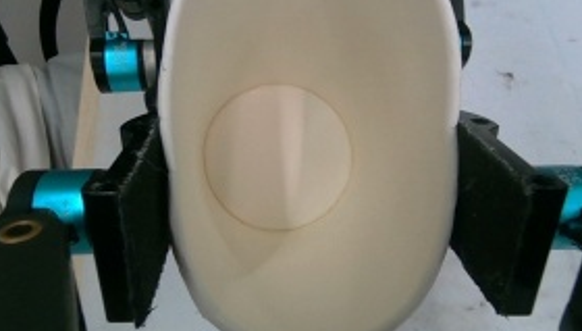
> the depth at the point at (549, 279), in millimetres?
~243 mm
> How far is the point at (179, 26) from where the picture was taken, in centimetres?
~9.1 cm
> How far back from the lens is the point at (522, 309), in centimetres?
~8.6 cm
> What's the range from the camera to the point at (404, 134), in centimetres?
~11.5 cm
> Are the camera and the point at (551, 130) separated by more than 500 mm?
no
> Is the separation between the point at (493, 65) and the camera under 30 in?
yes
